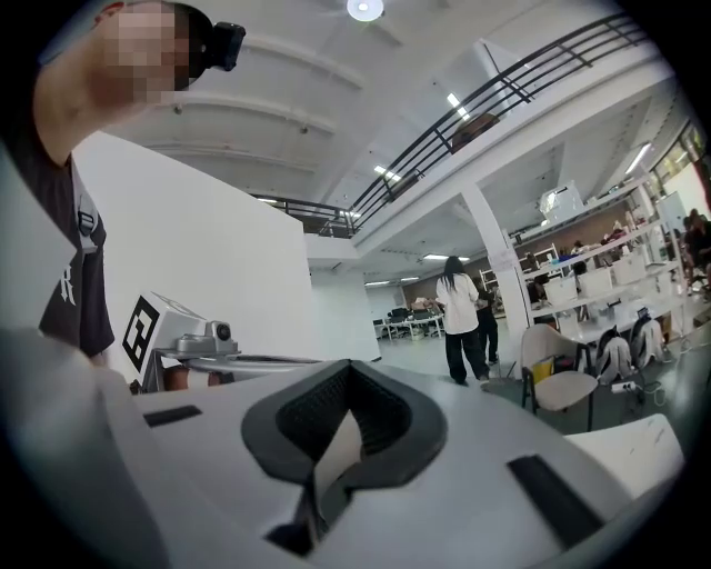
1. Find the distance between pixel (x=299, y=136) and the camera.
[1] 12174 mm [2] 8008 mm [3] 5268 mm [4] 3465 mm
4
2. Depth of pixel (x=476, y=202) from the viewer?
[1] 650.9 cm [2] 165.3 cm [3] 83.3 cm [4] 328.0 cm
2
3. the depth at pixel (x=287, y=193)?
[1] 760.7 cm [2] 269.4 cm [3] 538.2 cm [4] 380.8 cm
3
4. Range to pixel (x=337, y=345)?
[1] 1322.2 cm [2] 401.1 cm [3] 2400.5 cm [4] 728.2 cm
2
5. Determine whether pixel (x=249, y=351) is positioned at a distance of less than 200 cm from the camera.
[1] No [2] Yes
2
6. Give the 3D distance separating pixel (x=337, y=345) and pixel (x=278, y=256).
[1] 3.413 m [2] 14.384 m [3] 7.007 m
1
